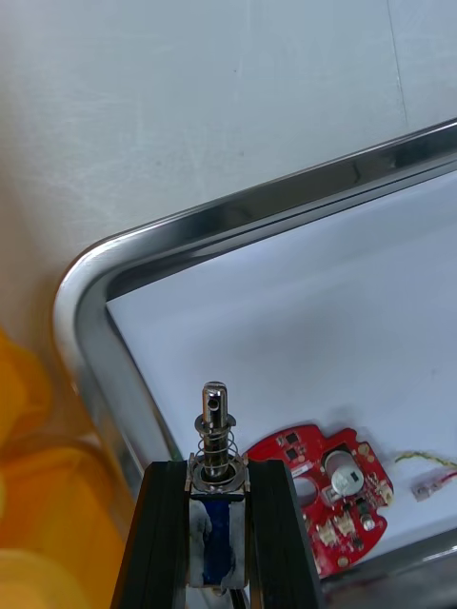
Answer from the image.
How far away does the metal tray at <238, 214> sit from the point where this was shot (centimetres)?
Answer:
Estimated at 14.0cm.
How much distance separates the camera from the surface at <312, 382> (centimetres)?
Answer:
The depth is 19.3cm.
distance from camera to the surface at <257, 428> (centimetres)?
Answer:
Close to 19.8cm.
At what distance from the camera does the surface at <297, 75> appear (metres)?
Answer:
The depth is 0.156m.
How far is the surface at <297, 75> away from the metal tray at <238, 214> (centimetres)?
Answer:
They're about 6.9cm apart.
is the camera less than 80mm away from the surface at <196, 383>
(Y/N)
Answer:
N
